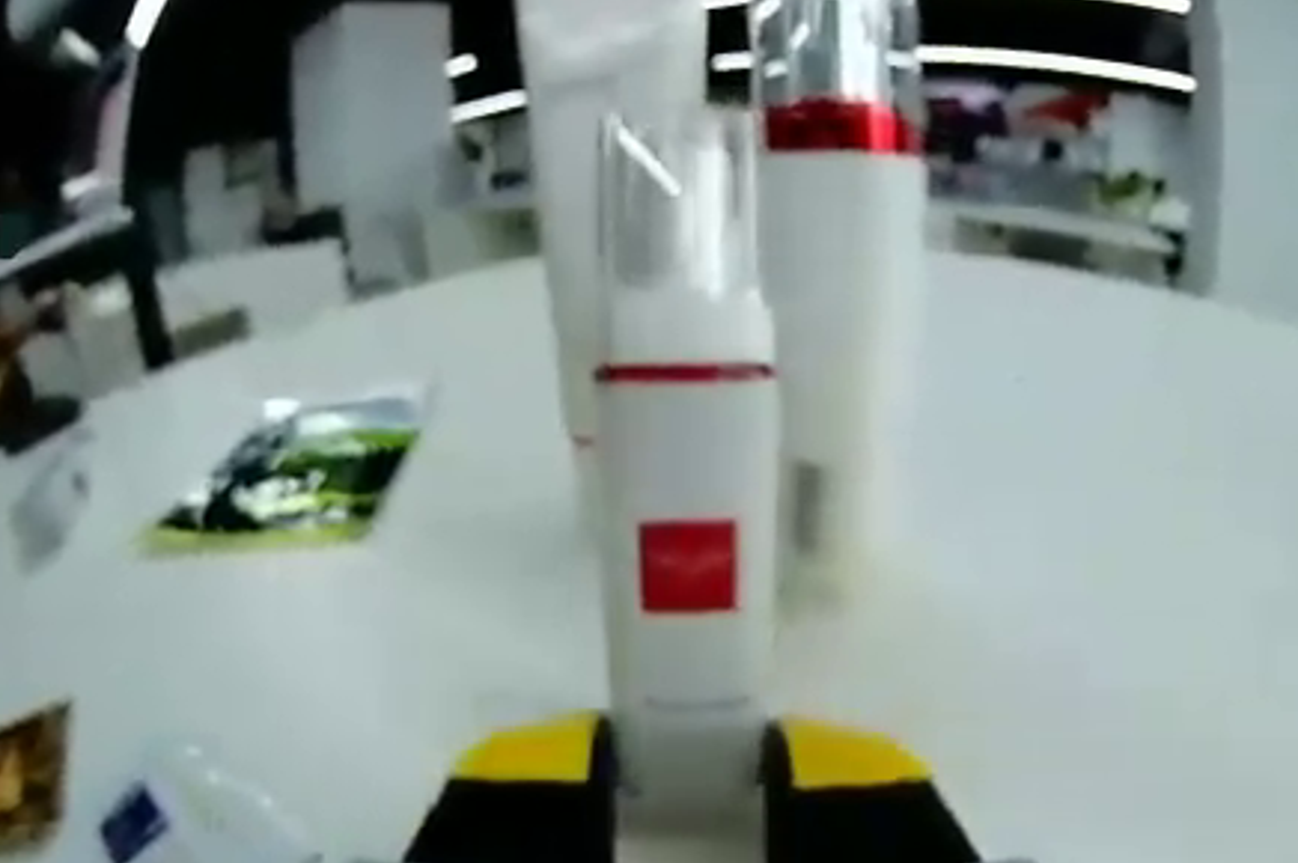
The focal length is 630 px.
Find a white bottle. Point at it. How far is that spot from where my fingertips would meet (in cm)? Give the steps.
Where the fingertips would meet: pixel (749, 702), depth ≈ 12.8 cm
White bottle: pixel (689, 388), depth ≈ 8.5 cm
Ahead = object depth − fingertip depth = 8.5 − 12.8 = -4.3 cm
Right of the fingertips ≈ -1.2 cm
Down from the fingertips ≈ -6.3 cm
Total distance = √(ahead² + right² + down²) = √((-4.3)² + (-1.2)² + (-6.3)²) = 7.7 cm
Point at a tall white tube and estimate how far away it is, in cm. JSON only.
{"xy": [608, 16], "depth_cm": 14.8}
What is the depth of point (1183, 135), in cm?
321.1
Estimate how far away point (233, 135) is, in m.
3.41
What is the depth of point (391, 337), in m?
0.49
